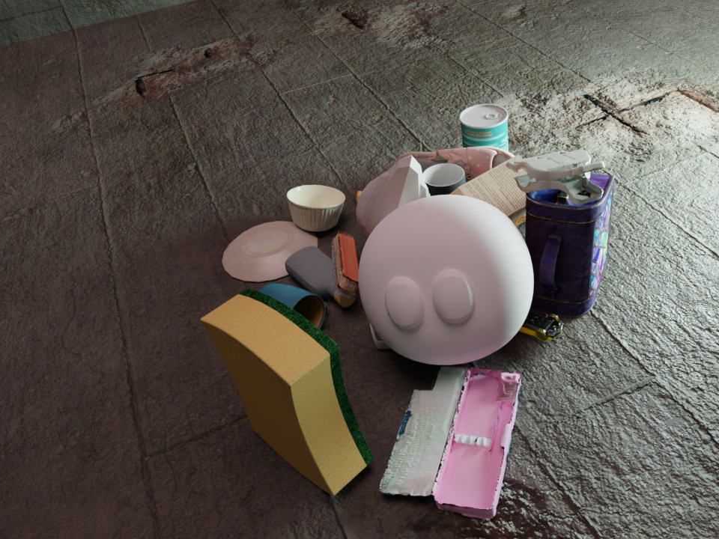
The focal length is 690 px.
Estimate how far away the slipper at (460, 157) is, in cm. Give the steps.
Opposite edges: (399, 158), (509, 152)
Real size parallel to the image plane ≈ 22.8 cm
Size in pixels = sqrt((509 - 399)^2 + (158 - 152)^2) = 110 px
Distance = focal length * real size / size in pixels = 690 * 22.8 / 110 = 143.0 cm
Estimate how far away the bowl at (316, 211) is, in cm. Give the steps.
Opposite edges: (286, 199), (345, 199)
Real size parallel to the image plane ≈ 11.9 cm
Size in pixels = 345 - 286 = 59 px
Distance = focal length * real size / size in pixels = 690 * 11.9 / 59 = 139.2 cm
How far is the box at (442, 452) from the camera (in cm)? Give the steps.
Opposite edges: (475, 367), (442, 510)
Real size parallel to the image plane ≈ 20.6 cm
Size in pixels = sqrt((475 - 442)^2 + (510 - 367)^2) = 147 px
Distance = focal length * real size / size in pixels = 690 * 20.6 / 147 = 96.7 cm
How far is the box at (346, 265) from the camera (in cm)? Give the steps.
Opposite edges: (343, 233), (346, 307)
Real size parallel to the image plane ≈ 13.2 cm
Size in pixels = sqrt((346 - 343)^2 + (307 - 233)^2) = 74 px
Distance = focal length * real size / size in pixels = 690 * 13.2 / 74 = 123.1 cm
